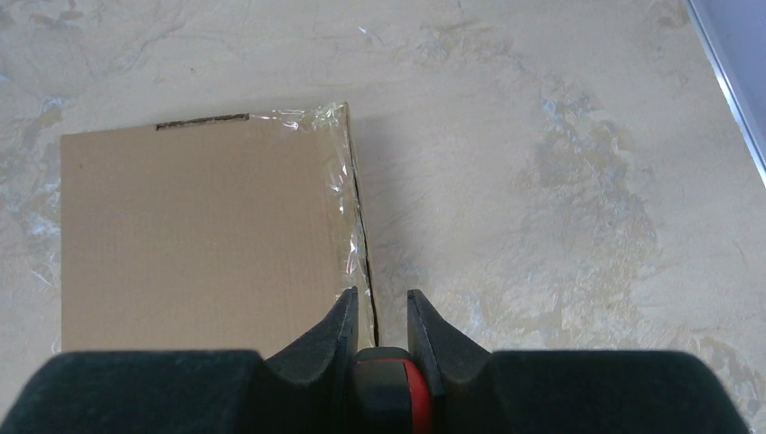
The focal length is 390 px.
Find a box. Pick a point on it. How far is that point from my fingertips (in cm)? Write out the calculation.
Where the fingertips would meet: at (385, 292), depth ≈ 14.8 cm
Box: at (214, 253), depth ≈ 25.6 cm
Forward = object depth - fingertip depth = 25.6 - 14.8 = 10.8 cm
Right of the fingertips ≈ -11.3 cm
Down from the fingertips ≈ -0.6 cm
Total distance = √(forward² + right² + down²) = √(10.8² + (-11.3)² + (-0.6)²) = 15.6 cm
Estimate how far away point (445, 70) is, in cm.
33.0
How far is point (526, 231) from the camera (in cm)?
31.1
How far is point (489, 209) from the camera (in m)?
0.312
